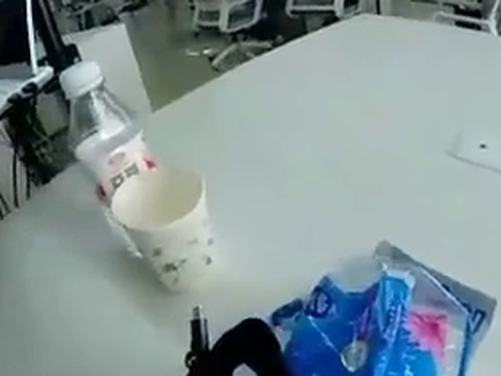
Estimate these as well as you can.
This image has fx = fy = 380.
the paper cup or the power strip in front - The paper cup.
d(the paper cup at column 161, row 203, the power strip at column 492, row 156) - 342 mm.
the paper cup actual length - 92 mm.
